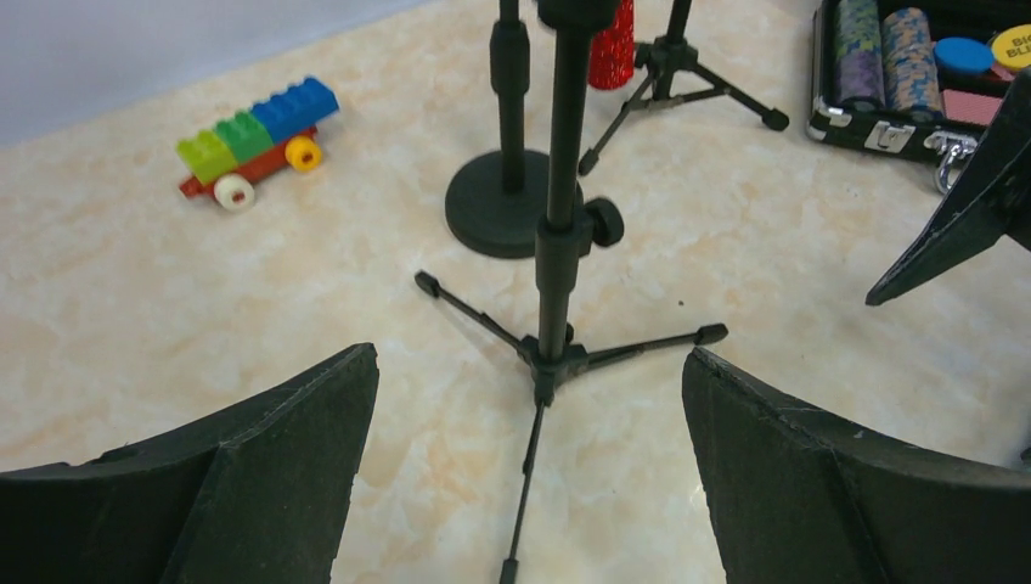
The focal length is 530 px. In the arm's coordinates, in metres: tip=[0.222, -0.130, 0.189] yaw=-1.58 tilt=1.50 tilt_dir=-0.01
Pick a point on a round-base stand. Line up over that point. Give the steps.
Round-base stand: at (491, 215)
Spot straight below the gripper: (534, 514)
Error right in the image: about -0.030 m
Error up in the image: about 0.210 m
Image right, in the arm's axes = (cos(yaw), sin(yaw)) = (cos(-1.58), sin(-1.58)) = (-0.009, -1.000)
Image up, in the arm's axes = (-sin(yaw), cos(yaw)) = (1.000, -0.009)
Move = error right * image right + error up * image up = -0.030 * (-0.009, -1.000) + 0.210 * (1.000, -0.009) = (0.210, 0.028) m
Goal = tip + move = (0.222, -0.130) + (0.210, 0.028) = (0.432, -0.102) m
Distance to move = sqrt(0.210^2 + 0.028^2) = 0.212 m
Lined up to begin with (within 0.02 m)? 0.212 >= 0.02, so no
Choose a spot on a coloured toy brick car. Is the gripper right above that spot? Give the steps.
Coloured toy brick car: at (259, 140)
Spot straight below the gripper: (534, 514)
Error right in the image: about -0.218 m
Error up in the image: about 0.273 m
Image right, in the arm's axes = (cos(yaw), sin(yaw)) = (cos(-1.58), sin(-1.58)) = (-0.009, -1.000)
Image up, in the arm's axes = (-sin(yaw), cos(yaw)) = (1.000, -0.009)
Move = error right * image right + error up * image up = -0.218 * (-0.009, -1.000) + 0.273 * (1.000, -0.009) = (0.275, 0.216) m
Goal = tip + move = (0.222, -0.130) + (0.275, 0.216) = (0.497, 0.086) m
Distance to move = sqrt(0.275^2 + 0.216^2) = 0.350 m
Lined up (within 0.02 m)? 0.350 >= 0.02, so no
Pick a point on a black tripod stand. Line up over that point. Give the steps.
Black tripod stand: at (668, 57)
Spot straight below the gripper: (534, 514)
Error right in the image: about 0.115 m
Error up in the image: about 0.339 m
Image right, in the arm's axes = (cos(yaw), sin(yaw)) = (cos(-1.58), sin(-1.58)) = (-0.009, -1.000)
Image up, in the arm's axes = (-sin(yaw), cos(yaw)) = (1.000, -0.009)
Move = error right * image right + error up * image up = 0.115 * (-0.009, -1.000) + 0.339 * (1.000, -0.009) = (0.338, -0.118) m
Goal = tip + move = (0.222, -0.130) + (0.338, -0.118) = (0.560, -0.248) m
Distance to move = sqrt(0.338^2 + (-0.118)^2) = 0.358 m
Lined up to begin with (within 0.02 m)? 0.358 >= 0.02, so no
